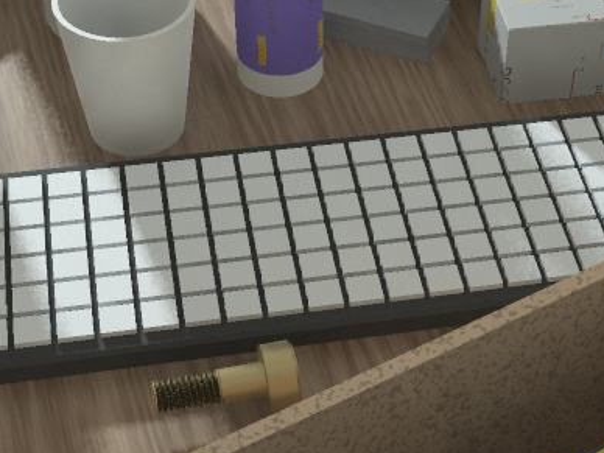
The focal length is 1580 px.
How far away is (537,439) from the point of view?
0.65 metres

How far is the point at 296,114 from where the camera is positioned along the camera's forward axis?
85.6 centimetres

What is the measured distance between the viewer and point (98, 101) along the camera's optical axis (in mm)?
805

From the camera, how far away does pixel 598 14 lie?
83.3 centimetres

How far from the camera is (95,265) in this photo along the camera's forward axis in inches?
29.57

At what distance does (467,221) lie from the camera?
770 mm

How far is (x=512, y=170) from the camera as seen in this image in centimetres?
79.6

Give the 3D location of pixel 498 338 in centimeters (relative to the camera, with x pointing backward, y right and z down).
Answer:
(-58.6, 7.3, 4.2)

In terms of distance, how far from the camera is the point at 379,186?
0.79 meters

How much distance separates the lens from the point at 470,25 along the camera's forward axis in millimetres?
912
